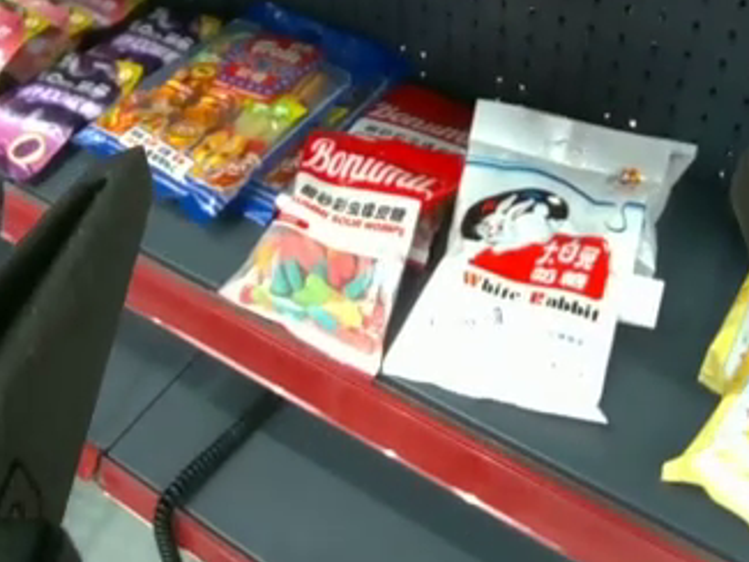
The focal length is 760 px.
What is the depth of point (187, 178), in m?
0.58
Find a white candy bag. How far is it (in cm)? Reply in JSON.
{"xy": [545, 272], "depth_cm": 49.5}
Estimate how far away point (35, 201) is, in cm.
60.8
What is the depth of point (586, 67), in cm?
61.3
